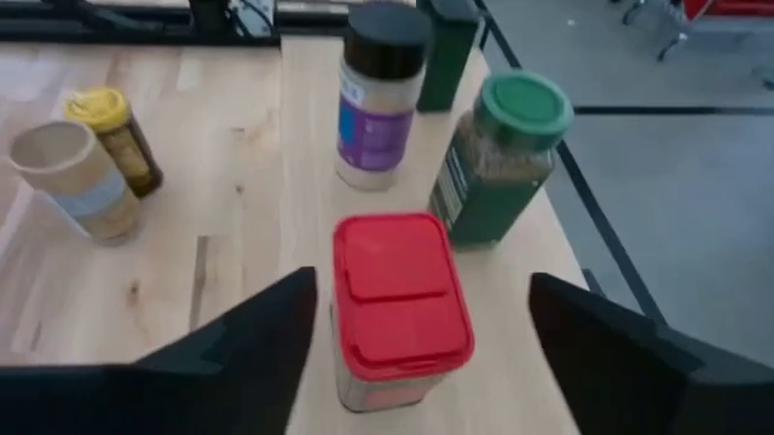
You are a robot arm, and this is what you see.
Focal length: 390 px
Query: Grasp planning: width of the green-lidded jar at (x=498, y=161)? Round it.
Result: About 0.05 m.
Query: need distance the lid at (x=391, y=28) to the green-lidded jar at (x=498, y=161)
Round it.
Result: About 0.08 m.
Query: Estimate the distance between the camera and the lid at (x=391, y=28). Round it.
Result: About 0.19 m.
